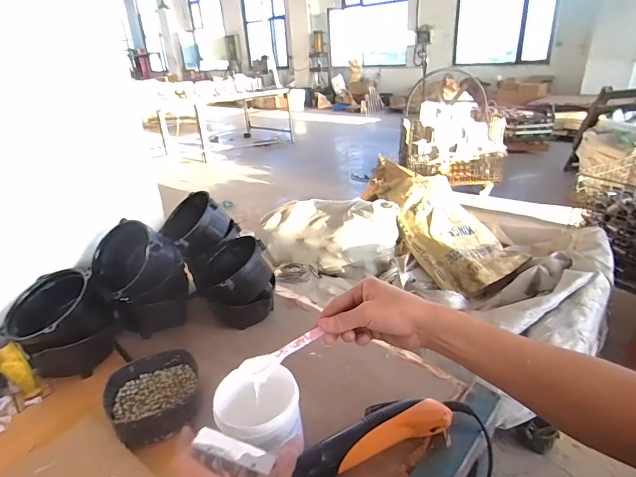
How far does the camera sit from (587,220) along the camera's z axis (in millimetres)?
2010

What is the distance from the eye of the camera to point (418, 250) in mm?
1737

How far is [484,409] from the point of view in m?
0.531

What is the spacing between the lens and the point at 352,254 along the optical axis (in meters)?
1.734

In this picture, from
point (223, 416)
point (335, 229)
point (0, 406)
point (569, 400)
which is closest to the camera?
point (569, 400)

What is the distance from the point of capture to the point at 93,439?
0.515 metres

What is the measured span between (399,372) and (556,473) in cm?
102.7

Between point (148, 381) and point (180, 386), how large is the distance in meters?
0.056

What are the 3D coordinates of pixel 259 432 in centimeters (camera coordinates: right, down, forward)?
(-6.1, 20.6, 41.1)

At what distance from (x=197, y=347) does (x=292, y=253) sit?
1244 mm

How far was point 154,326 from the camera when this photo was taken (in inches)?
26.96

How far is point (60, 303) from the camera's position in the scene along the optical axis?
0.661 meters

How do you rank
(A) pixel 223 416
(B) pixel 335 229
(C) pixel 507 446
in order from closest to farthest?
(A) pixel 223 416
(C) pixel 507 446
(B) pixel 335 229

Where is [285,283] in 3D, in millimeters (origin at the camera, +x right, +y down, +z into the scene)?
(-141, 199, 1714)

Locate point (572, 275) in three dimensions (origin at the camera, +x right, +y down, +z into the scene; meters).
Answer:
(0.978, 0.141, 1.425)

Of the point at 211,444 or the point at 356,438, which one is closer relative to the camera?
the point at 211,444

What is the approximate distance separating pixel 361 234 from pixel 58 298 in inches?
49.83

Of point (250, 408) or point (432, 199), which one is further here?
point (432, 199)

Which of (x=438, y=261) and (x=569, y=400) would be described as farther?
(x=438, y=261)

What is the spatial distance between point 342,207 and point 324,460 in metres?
1.593

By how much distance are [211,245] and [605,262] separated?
1575mm

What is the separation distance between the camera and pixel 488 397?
53.2 centimetres

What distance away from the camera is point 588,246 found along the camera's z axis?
5.554 feet
